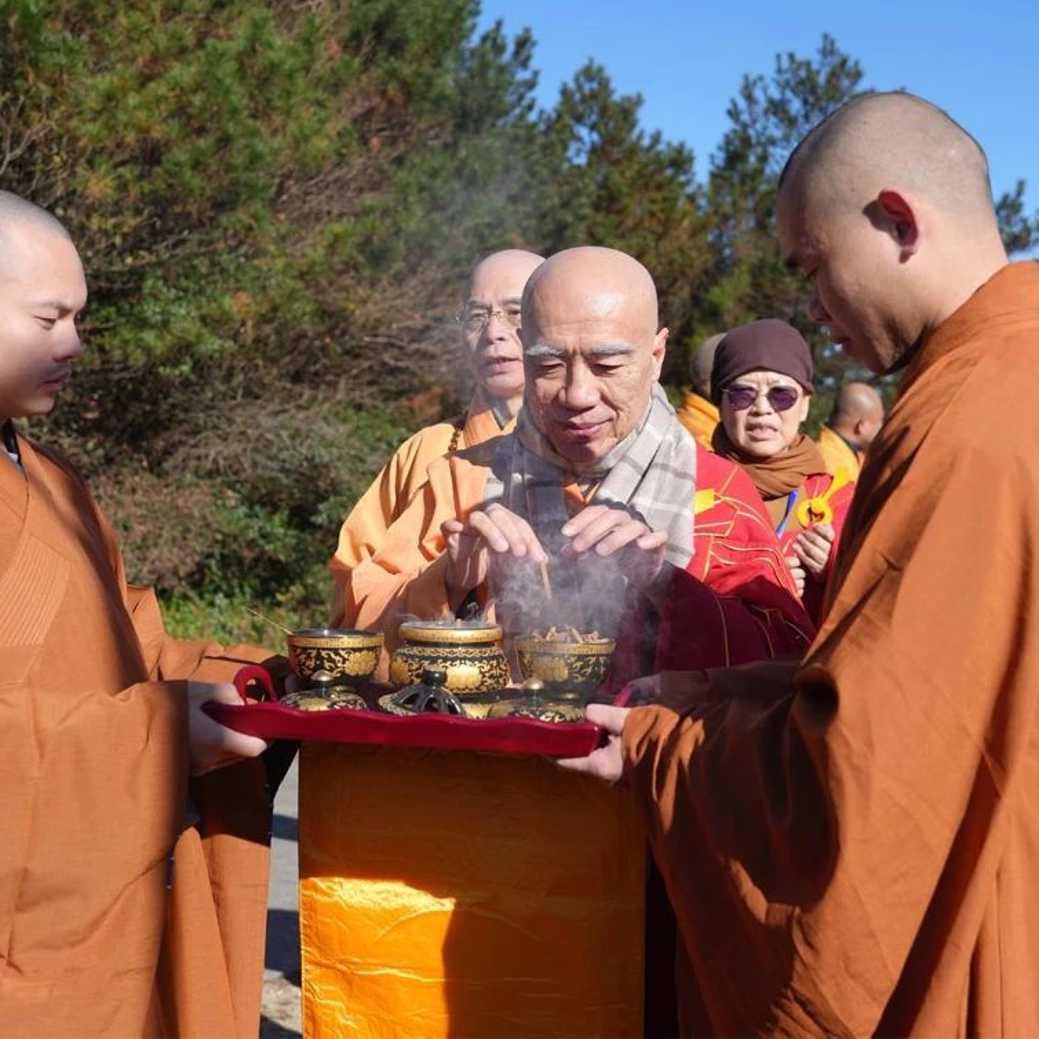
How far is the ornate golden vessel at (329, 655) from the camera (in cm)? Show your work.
Edges: (287, 652), (382, 655)
Real span ≈ 18.6 cm
Span in the image = √((382 - 287)² + (655 - 652)²) = 95 px
Focal length ≈ 1510 px
Distance from the camera = focal length × real span / span in the image = 1510 × 18.6 / 95 = 295.6 cm
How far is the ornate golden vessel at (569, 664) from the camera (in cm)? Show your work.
Edges: (510, 651), (614, 651)
Real span ≈ 19.9 cm
Span in the image = 614 - 510 = 104 px
Distance from the camera = focal length × real span / span in the image = 1510 × 19.9 / 104 = 288.9 cm
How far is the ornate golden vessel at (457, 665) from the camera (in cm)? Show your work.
Edges: (389, 665), (509, 665)
Real span ≈ 23.2 cm
Span in the image = 509 - 389 = 120 px
Distance from the camera = focal length × real span / span in the image = 1510 × 23.2 / 120 = 291.9 cm
